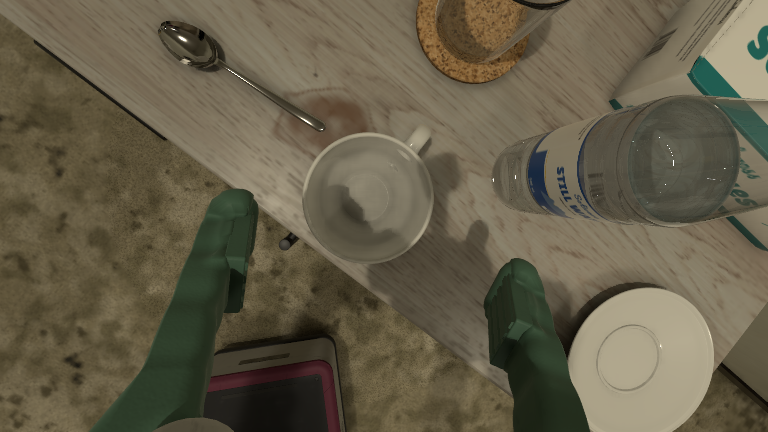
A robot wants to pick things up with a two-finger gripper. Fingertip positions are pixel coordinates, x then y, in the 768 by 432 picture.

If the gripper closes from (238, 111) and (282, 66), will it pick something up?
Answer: Yes

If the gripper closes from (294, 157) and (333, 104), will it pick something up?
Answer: No

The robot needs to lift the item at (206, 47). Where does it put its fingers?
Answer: [[223, 89], [245, 59]]

